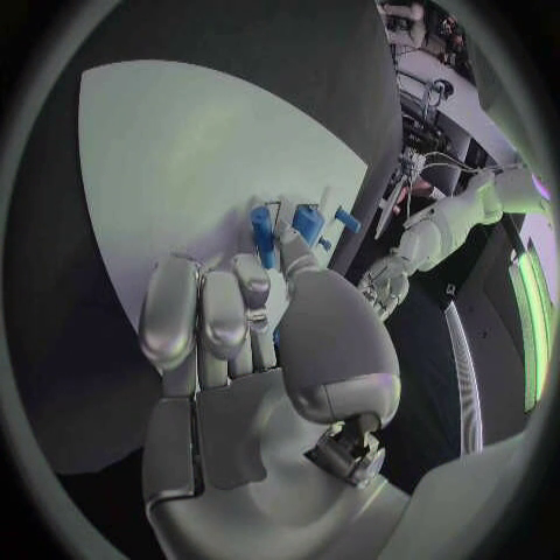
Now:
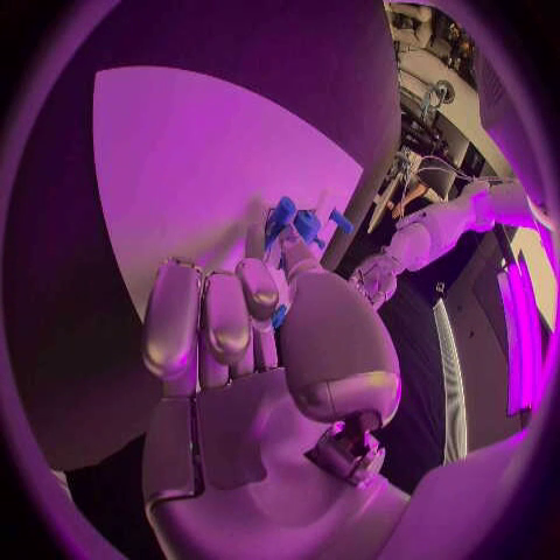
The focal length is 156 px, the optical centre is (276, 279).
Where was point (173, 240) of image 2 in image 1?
[164, 239]
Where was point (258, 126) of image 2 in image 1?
[251, 117]
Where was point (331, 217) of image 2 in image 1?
[337, 216]
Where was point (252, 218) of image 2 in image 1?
[250, 216]
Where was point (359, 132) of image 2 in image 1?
[361, 127]
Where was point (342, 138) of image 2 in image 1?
[343, 132]
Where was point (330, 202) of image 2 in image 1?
[335, 200]
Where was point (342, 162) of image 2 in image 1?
[345, 159]
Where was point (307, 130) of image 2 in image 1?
[305, 122]
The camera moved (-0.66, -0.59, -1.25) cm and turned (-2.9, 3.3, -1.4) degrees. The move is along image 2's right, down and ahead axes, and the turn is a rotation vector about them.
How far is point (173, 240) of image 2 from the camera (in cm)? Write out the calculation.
In image 1: (164, 239)
Lens distortion: too large to triangulate
Depth ~ 9.2 cm
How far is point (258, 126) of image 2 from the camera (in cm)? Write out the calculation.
In image 1: (251, 117)
Lens distortion: too large to triangulate
Depth ~ 9.1 cm
